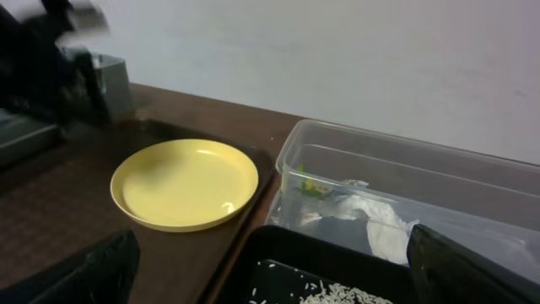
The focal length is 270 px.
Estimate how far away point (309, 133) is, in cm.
34.0
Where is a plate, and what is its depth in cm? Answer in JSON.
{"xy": [184, 182], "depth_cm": 37.4}
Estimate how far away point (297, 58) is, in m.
0.56
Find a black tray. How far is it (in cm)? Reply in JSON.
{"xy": [310, 261], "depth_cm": 27.1}
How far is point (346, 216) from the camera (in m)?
0.29
